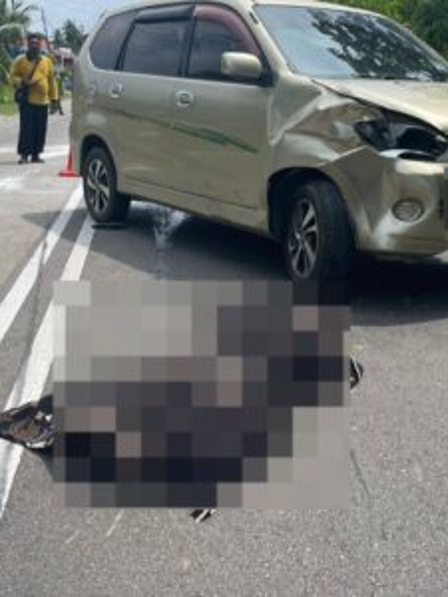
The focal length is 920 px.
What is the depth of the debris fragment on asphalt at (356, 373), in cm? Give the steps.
Opposite edges: (351, 357), (351, 389)
True size ≈ 13.6 cm
Apparent size = 389 - 357 = 32 px
Depth = focal length × true size / apparent size = 920 × 13.6 / 32 = 391.0 cm
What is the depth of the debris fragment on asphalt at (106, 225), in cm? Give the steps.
Opposite edges: (91, 225), (125, 225)
True size ≈ 32.1 cm
Apparent size = 125 - 91 = 34 px
Depth = focal length × true size / apparent size = 920 × 32.1 / 34 = 868.6 cm
